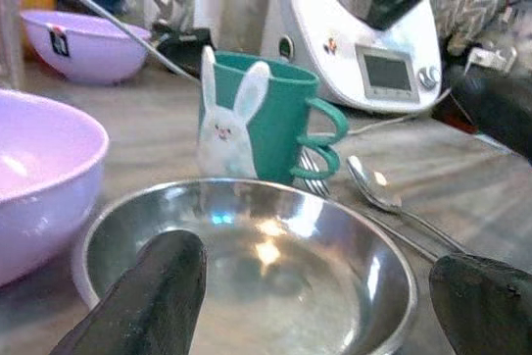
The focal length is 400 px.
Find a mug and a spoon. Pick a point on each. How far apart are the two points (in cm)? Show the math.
Mug: at (259, 100), depth ≈ 24.5 cm
Spoon: at (369, 181), depth ≈ 34.6 cm
Gap in the image plane ≈ 9.5 cm
Depth gap = 34.6 - 24.5 = 10.1 cm
Straight-line distance = √(gap in the image plane² + depth gap²) = √(9.5² + 10.1²) = 13.9 cm
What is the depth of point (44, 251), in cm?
15.9
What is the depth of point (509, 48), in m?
0.82
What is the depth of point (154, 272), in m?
0.07
